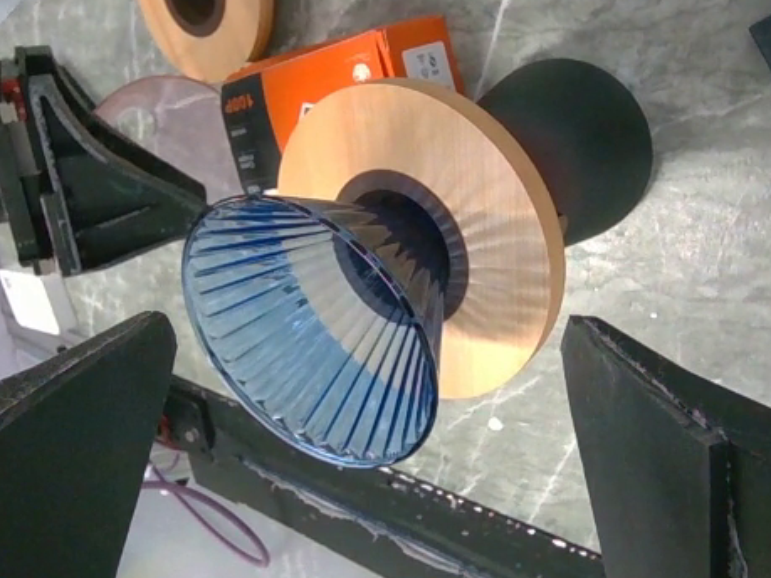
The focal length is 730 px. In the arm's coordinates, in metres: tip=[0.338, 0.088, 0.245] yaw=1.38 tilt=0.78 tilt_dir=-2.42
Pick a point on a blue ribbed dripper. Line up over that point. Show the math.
Blue ribbed dripper: at (318, 325)
Going straight down, the gripper lands at: (715, 103)
Gap right in the picture ≈ -0.079 m
Gap up in the picture ≈ -0.060 m
Picture right, in the arm's axes = (cos(yaw), sin(yaw)) = (cos(1.38), sin(1.38)) = (0.190, 0.982)
Picture up, in the arm's axes = (-sin(yaw), cos(yaw)) = (-0.982, 0.190)
Move = gap right × picture right + gap up × picture up = -0.079 × (0.190, 0.982) + (-0.060) × (-0.982, 0.190) = (0.044, -0.089) m
Target = tip + move = (0.338, 0.088) + (0.044, -0.089) = (0.382, -0.001) m
Distance to move = √(0.044² + (-0.089)²) = 0.099 m
Already lined up (within 0.02 m)? 0.099 ≥ 0.02, so no
